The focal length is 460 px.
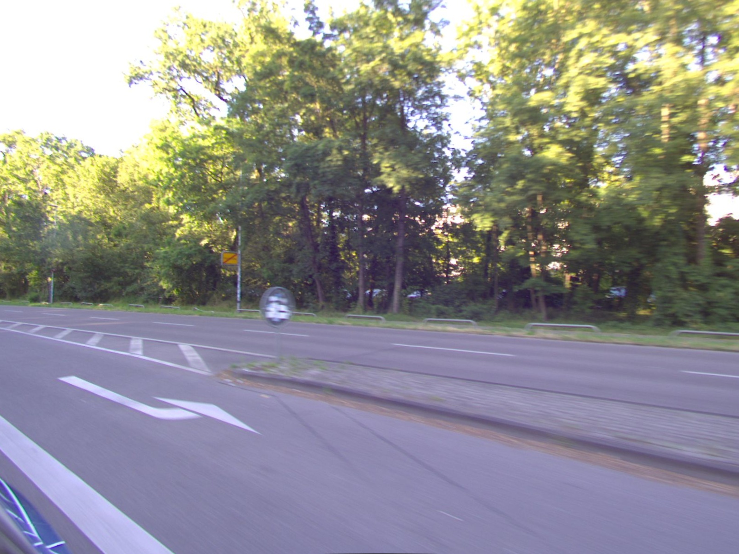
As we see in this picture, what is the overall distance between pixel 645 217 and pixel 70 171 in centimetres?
5734

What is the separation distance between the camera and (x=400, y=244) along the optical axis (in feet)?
69.6

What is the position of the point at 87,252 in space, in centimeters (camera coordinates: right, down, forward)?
(-2259, -187, 3762)

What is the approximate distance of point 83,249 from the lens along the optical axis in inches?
1475

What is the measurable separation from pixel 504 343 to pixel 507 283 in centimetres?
1937

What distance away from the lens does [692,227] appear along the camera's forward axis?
1373 cm

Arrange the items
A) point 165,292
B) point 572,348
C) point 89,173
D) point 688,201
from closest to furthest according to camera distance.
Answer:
point 572,348
point 688,201
point 165,292
point 89,173

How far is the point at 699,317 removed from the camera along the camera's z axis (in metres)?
14.0

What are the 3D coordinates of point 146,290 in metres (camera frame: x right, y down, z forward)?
(-16.91, 0.98, 35.60)

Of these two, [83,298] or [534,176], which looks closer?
[534,176]

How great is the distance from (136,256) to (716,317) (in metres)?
42.8

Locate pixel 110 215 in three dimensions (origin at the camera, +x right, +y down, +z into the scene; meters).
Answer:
(-26.42, -6.15, 47.94)

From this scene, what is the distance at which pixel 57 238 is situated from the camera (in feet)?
139

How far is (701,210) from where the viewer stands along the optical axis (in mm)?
15395

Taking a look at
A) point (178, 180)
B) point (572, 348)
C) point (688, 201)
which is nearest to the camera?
point (572, 348)

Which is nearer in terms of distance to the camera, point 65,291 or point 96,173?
point 65,291

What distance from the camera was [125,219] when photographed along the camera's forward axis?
44.8m

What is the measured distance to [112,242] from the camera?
47.9 meters

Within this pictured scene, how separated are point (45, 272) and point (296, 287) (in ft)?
84.8

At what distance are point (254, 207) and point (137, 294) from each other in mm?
22243

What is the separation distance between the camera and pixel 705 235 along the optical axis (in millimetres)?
15384

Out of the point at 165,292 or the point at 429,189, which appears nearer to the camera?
the point at 429,189

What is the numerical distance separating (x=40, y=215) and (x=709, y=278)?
164 ft
